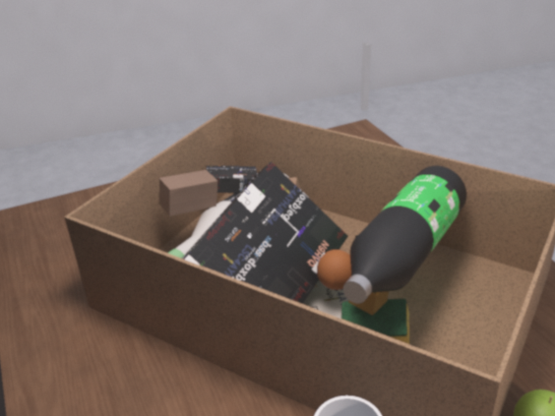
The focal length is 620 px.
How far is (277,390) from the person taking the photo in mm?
818

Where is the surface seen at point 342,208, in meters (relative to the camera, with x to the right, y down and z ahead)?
(0.119, 0.000, 1.126)

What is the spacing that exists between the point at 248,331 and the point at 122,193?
12.48 inches

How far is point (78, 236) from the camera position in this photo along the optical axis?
34.67 inches

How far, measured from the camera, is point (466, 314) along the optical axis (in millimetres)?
916

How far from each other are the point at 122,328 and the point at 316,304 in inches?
11.30

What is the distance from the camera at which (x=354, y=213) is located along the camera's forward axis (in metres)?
1.118

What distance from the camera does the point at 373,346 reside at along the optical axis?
676mm

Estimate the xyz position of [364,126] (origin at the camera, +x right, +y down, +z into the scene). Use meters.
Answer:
(0.202, -0.190, 1.430)

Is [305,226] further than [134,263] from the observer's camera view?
Yes

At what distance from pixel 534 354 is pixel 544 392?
0.134 metres

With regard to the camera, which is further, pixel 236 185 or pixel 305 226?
pixel 236 185

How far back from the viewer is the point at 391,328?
81.9 centimetres

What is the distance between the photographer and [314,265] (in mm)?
901

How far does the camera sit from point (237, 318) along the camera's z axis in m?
0.781

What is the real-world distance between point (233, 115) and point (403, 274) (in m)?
0.519

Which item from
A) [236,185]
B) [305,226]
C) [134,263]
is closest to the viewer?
[134,263]
